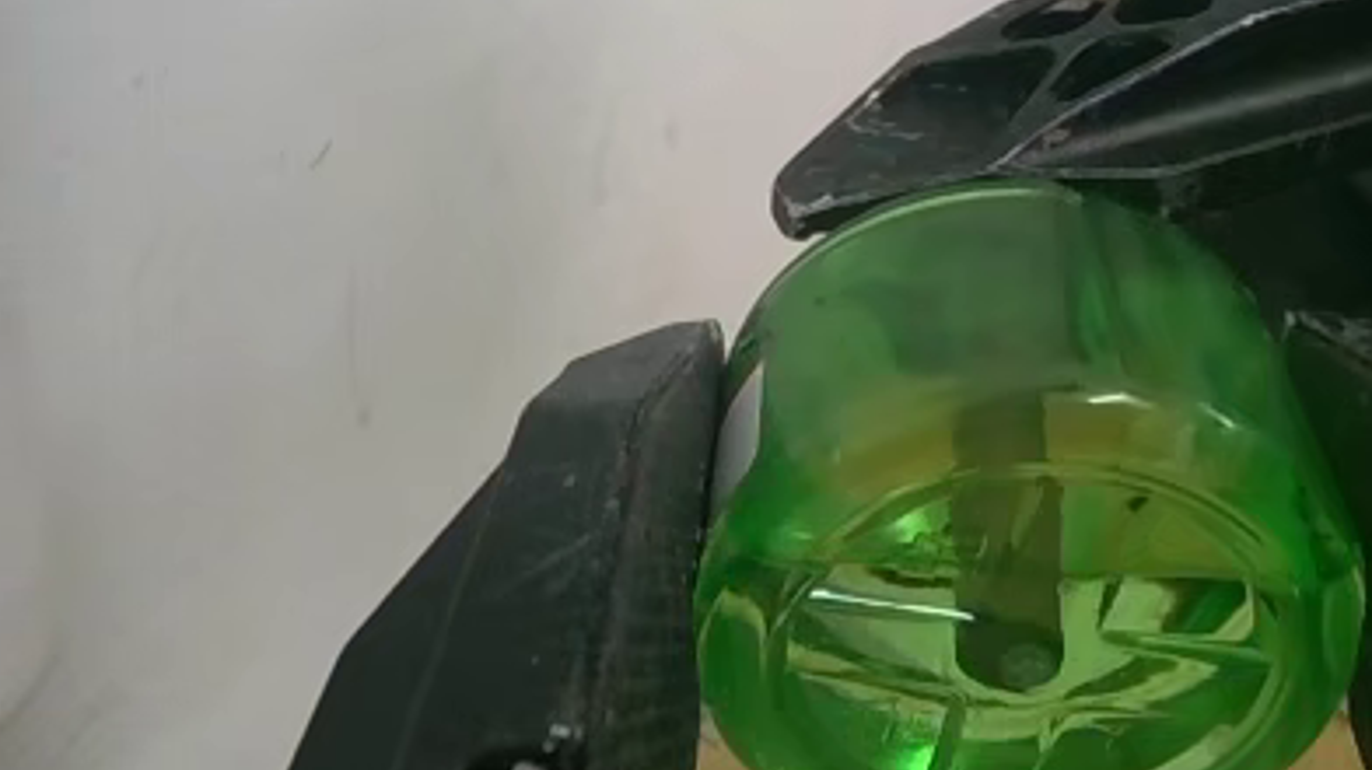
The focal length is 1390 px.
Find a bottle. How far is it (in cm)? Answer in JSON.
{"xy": [1030, 593], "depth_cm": 8.4}
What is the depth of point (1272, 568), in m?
0.079
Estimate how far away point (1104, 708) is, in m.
0.088
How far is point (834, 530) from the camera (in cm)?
8.1
